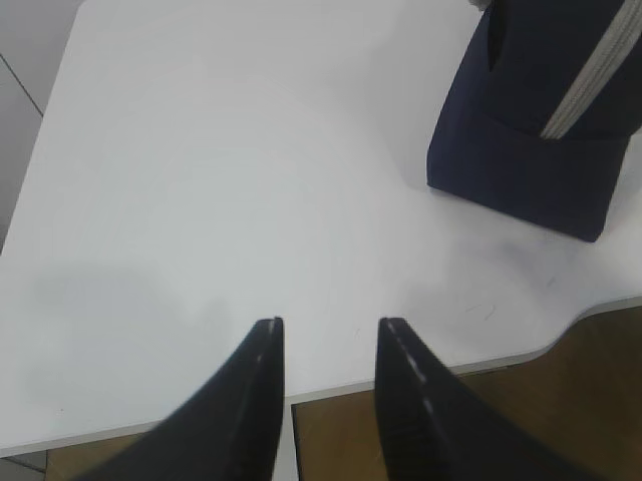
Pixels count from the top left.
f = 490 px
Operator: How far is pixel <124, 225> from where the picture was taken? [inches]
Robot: 16.9in
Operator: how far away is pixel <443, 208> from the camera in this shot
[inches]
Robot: 16.0in
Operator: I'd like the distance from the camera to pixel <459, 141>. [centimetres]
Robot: 37.0cm
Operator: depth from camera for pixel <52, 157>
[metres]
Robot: 0.492m
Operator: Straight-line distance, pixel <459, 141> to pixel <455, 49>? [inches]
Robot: 8.1in
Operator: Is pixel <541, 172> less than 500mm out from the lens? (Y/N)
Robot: Y
